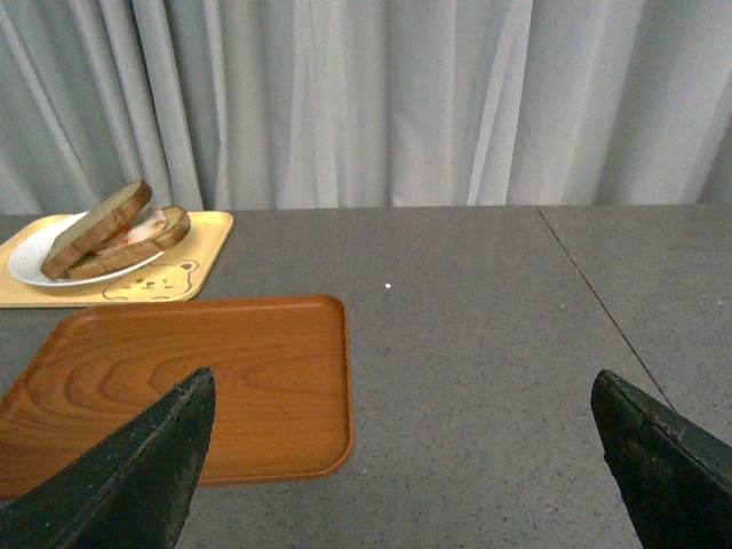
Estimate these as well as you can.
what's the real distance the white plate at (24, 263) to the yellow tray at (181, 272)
Approximately 20.4 cm.

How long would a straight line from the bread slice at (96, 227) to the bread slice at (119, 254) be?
Approximately 4.2 cm.

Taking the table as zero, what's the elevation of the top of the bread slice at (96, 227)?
Approximately 9.9 cm.

